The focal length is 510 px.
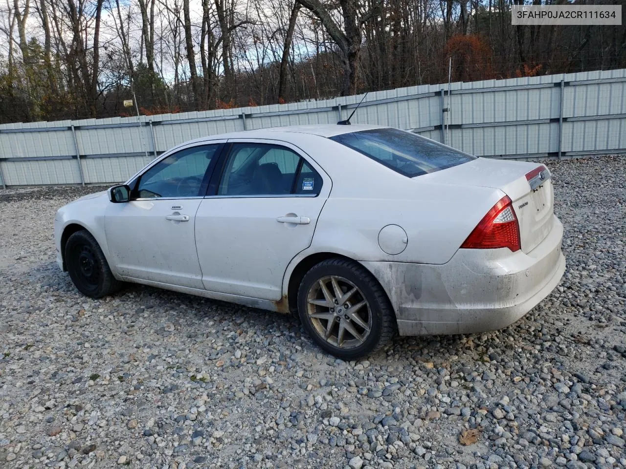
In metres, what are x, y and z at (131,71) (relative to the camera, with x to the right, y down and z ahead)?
(-8.81, -7.95, 24.81)

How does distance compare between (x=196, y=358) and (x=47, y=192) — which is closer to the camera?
(x=196, y=358)

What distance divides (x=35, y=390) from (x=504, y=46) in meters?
25.2

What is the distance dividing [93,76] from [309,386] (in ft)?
76.6

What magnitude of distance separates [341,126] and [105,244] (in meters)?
2.50

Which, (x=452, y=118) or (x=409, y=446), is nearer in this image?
(x=409, y=446)

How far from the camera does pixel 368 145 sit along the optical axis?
3744mm

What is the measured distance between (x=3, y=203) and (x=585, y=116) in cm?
1452

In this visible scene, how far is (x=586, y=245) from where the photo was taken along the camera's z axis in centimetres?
575

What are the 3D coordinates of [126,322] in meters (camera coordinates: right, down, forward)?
(-1.68, 0.80, 4.60)

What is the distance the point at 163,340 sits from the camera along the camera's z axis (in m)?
4.18

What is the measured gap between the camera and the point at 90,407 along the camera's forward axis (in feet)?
10.6

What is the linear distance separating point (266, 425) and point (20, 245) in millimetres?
6957

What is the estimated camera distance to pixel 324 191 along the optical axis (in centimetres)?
346

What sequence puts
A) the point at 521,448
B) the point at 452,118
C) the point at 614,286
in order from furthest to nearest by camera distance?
the point at 452,118, the point at 614,286, the point at 521,448

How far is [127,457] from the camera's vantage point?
275cm

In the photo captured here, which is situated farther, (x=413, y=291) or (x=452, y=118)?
(x=452, y=118)

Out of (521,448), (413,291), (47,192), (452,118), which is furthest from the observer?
(47,192)

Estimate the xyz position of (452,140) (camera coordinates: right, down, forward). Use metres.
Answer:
(3.43, -2.30, 12.55)

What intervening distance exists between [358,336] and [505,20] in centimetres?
2586

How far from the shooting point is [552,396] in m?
2.95

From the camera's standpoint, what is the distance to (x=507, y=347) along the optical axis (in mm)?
3541

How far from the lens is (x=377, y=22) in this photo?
858 inches
